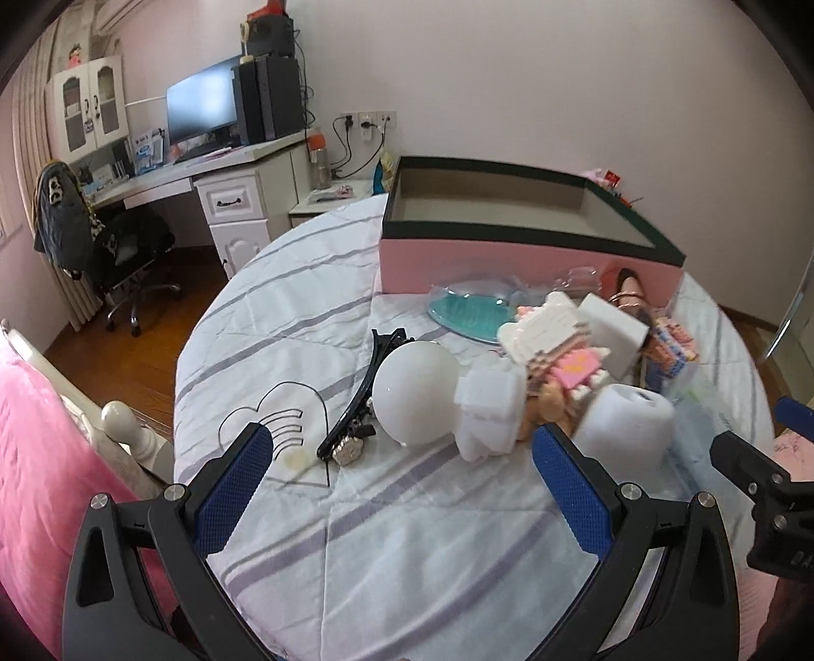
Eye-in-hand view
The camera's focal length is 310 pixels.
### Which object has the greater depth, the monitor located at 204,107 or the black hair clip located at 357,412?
The monitor.

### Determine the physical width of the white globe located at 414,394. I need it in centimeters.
Approx. 3 cm.

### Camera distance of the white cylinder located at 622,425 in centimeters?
Approx. 10 cm.

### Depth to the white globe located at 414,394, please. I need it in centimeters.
Approx. 12 cm.

